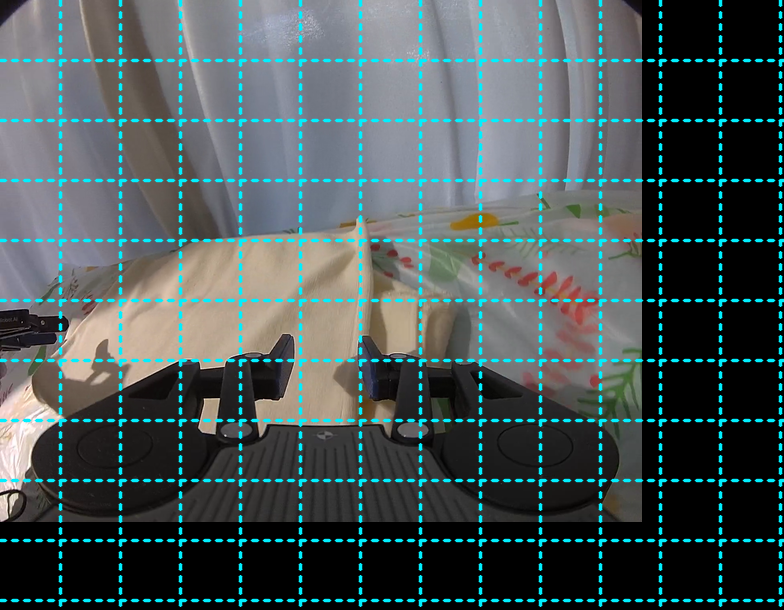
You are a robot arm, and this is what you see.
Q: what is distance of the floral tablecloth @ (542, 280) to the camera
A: Approx. 20.9 centimetres
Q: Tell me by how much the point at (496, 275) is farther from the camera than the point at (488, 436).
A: Approx. 17.6 centimetres
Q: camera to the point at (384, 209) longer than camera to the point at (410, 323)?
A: Yes
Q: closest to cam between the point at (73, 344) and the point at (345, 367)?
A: The point at (345, 367)
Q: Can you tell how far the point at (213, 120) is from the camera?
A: Approx. 33.6 centimetres
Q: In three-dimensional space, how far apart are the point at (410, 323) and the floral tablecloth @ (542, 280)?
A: Approx. 13.5 centimetres
